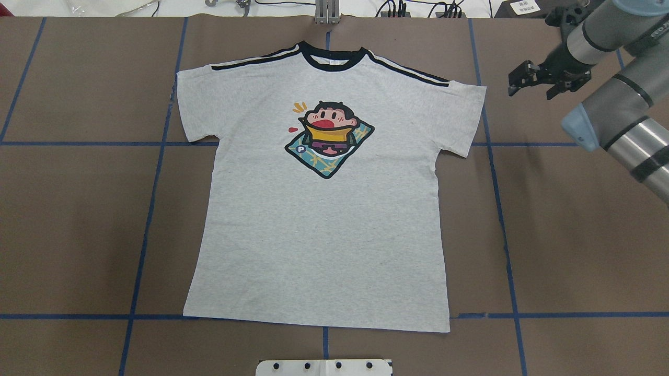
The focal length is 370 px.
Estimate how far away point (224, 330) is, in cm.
74.4
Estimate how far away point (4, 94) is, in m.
0.935
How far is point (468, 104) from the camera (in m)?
0.943
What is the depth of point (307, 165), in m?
0.873
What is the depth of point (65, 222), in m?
0.822
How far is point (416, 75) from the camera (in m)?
0.973
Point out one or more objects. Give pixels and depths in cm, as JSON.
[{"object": "aluminium frame post", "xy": [327, 11], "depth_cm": 99.2}]
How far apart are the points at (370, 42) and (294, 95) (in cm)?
27.4
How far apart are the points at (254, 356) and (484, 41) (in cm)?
98.8
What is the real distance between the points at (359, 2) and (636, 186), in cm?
93.9
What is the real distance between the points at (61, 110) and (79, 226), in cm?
32.9
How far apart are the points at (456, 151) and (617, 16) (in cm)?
40.2
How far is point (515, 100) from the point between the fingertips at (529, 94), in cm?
12.3
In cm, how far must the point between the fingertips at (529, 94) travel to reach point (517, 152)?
14.3
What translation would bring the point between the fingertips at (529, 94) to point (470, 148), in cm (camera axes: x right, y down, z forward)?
-10.7, 11.4, 7.1
